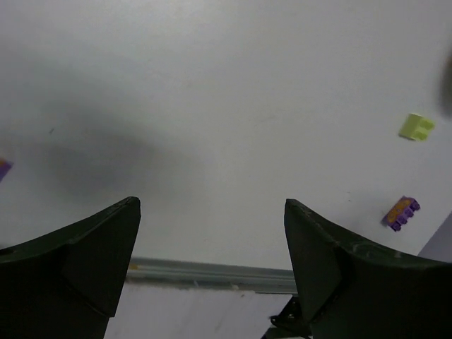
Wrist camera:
* **the green brick near x=417, y=128 width:** 39 mm.
* **the green brick near x=417, y=128 depth from viewpoint:** 385 mm.
